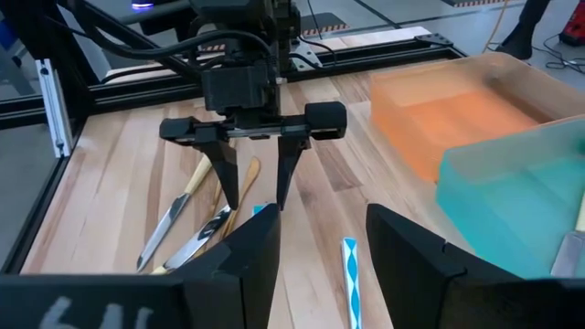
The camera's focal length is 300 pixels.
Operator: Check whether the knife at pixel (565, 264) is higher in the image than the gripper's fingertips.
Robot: no
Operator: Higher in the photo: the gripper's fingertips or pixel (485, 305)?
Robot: the gripper's fingertips
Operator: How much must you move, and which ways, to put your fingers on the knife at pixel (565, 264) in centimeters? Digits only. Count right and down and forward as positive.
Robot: [26.7, 14.6, 15.2]
